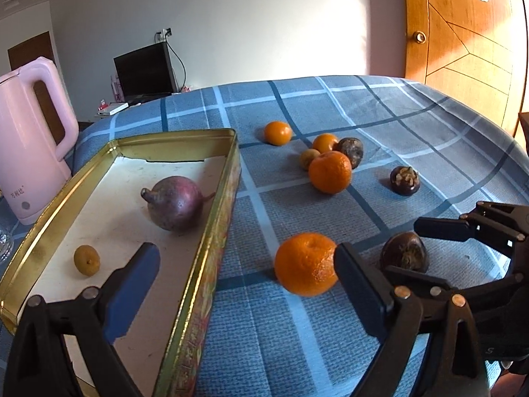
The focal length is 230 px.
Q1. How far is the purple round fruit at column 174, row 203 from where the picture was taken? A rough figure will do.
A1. around 179 mm

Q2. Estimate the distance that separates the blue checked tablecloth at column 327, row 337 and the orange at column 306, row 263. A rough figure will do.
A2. around 56 mm

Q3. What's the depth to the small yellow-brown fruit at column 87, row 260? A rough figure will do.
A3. around 158 mm

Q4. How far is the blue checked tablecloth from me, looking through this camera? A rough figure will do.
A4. around 118 mm

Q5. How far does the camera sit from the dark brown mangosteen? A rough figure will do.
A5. around 130 mm

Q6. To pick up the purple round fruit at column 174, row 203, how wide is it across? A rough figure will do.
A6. around 49 mm

